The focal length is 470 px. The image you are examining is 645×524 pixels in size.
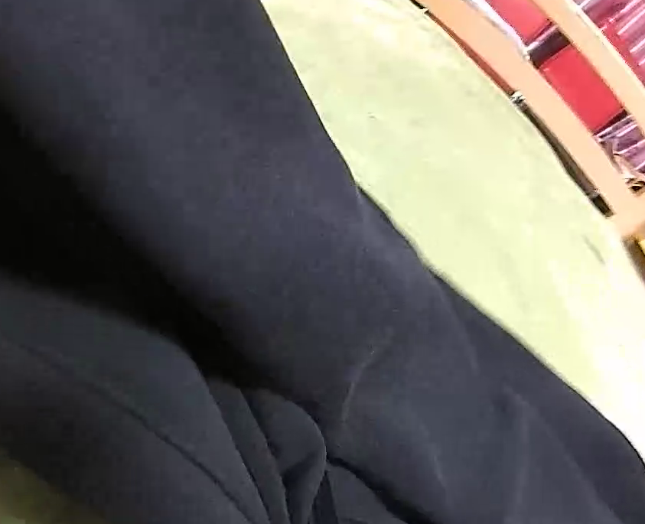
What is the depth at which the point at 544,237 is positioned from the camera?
0.509 metres

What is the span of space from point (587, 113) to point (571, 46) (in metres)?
0.292

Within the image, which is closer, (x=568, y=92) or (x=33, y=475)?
(x=33, y=475)

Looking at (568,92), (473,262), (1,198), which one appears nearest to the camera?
(1,198)

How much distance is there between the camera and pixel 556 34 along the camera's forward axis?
5.393 feet

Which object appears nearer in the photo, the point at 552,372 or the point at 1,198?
the point at 1,198

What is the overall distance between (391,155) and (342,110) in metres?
0.050

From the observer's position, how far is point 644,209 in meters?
0.800

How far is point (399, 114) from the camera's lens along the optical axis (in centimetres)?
42.6

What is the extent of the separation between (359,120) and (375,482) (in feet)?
0.920

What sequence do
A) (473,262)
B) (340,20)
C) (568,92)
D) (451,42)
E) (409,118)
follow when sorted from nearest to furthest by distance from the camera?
(473,262) < (409,118) < (340,20) < (451,42) < (568,92)

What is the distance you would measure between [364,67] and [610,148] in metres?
1.746

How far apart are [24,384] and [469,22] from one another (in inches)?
35.06

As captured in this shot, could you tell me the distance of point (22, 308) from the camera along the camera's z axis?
0.359 feet

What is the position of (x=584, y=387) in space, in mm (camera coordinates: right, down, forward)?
(241, 100, 372)

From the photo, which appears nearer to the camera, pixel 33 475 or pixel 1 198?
pixel 33 475

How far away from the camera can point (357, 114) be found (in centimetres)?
36.5

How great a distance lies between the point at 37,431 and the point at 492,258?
347 mm

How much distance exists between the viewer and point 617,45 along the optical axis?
1.580 m

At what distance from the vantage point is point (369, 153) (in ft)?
1.090

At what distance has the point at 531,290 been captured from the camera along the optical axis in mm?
392

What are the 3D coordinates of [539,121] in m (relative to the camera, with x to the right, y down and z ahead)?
(0.422, -0.292, 0.832)

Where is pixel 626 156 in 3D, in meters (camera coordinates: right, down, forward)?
(1.462, -0.588, 1.914)
